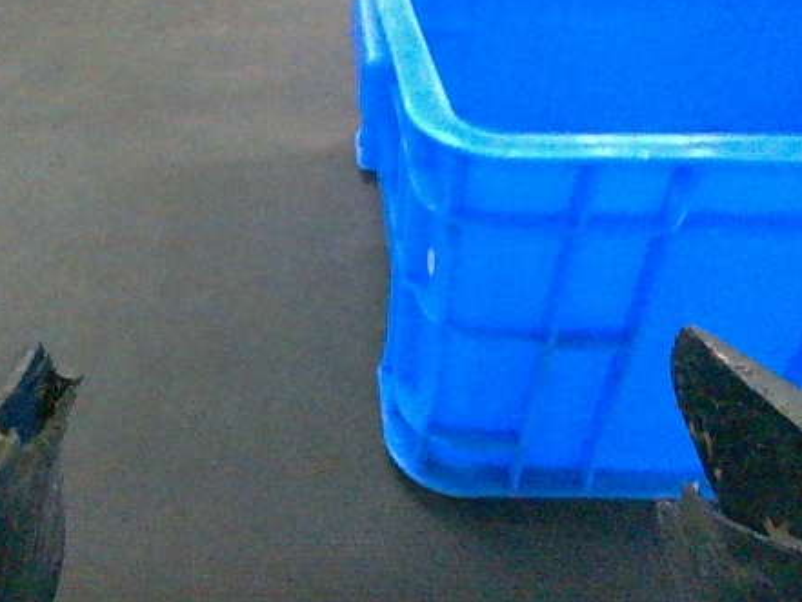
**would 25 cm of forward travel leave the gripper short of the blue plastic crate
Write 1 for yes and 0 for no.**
0

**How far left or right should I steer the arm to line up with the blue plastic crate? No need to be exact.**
right: 10 cm

